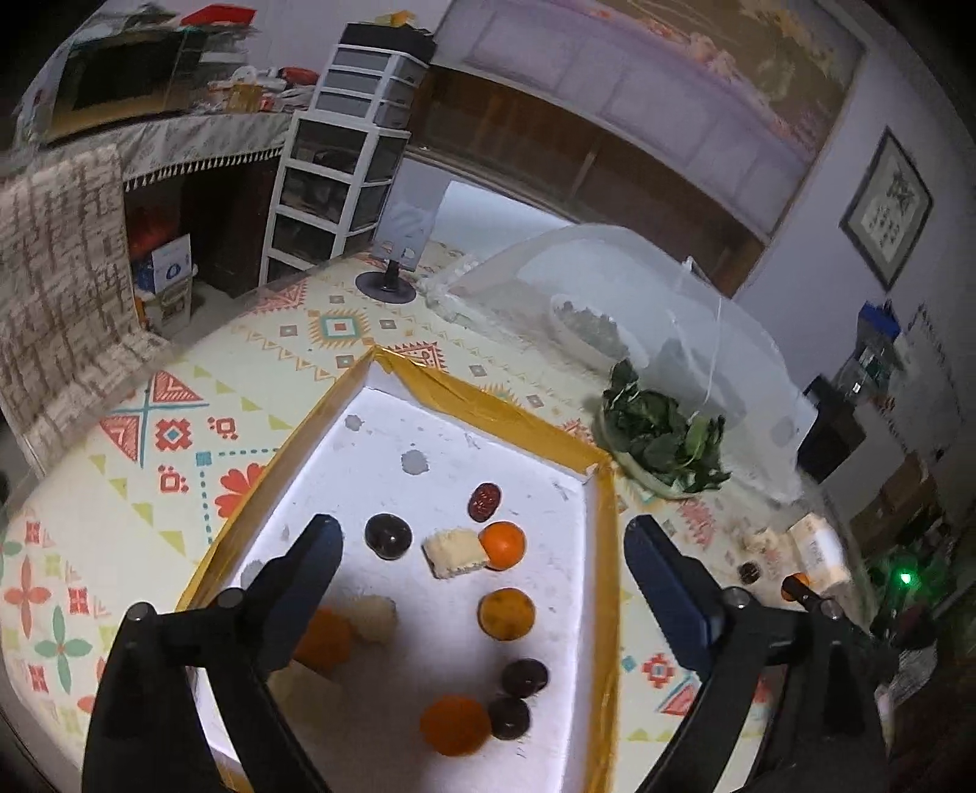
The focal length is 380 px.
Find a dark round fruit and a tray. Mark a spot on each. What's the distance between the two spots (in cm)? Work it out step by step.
Dark round fruit: at (388, 532), depth ≈ 20.8 cm
Tray: at (391, 409), depth ≈ 30.6 cm
Difference across the image ≈ 7.7 cm
Depth difference = 30.6 - 20.8 = 9.8 cm
Total distance = √(difference across the image² + depth difference²) = √(7.7² + 9.8²) = 12.5 cm
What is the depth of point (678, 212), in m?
1.21
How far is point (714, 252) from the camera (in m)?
1.25
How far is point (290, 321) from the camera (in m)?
0.34
